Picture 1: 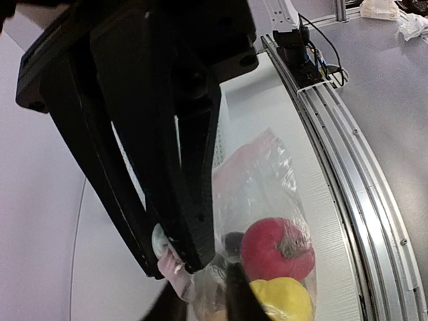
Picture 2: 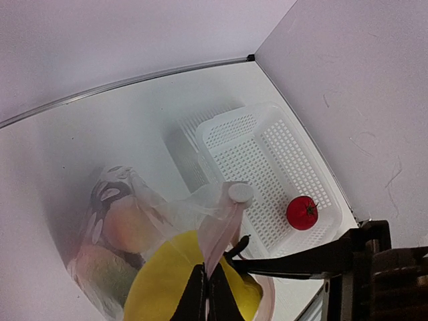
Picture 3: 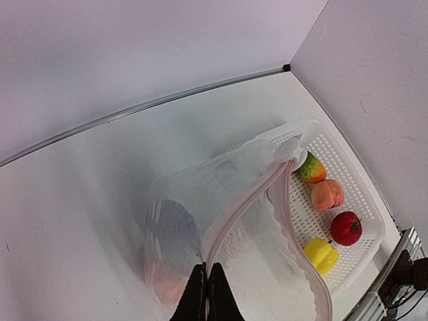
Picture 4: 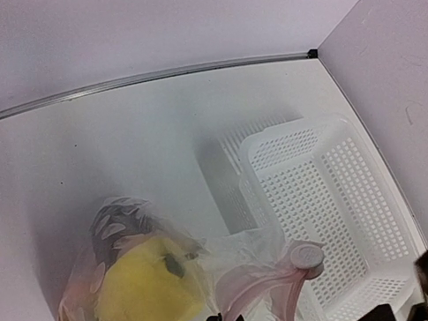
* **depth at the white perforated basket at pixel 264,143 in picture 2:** 0.587 m
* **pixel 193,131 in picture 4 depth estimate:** 0.520 m
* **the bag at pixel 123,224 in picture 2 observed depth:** 0.358 m
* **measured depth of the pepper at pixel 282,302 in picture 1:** 0.154 m
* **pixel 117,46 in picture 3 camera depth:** 0.377 m
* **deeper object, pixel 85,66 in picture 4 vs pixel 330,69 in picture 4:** pixel 330,69 in picture 4
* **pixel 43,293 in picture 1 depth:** 0.440 m
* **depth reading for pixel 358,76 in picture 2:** 0.535 m
